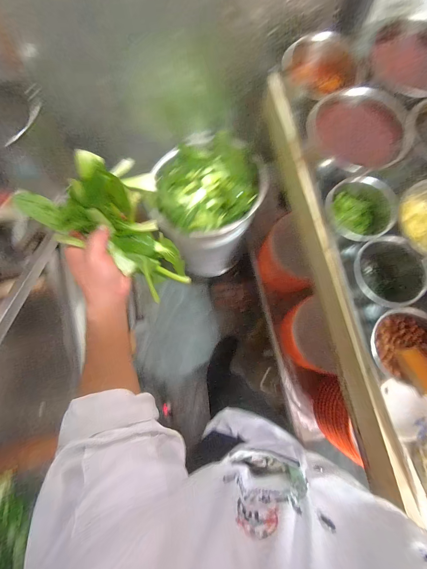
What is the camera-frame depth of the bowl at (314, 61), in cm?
47.0
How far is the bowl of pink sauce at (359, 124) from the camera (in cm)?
42.6
